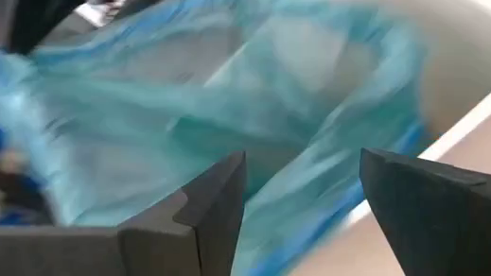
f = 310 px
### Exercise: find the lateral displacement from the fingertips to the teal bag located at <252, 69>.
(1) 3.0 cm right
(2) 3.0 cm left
(2)

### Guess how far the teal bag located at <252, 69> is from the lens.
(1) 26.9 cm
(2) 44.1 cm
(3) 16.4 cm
(1)

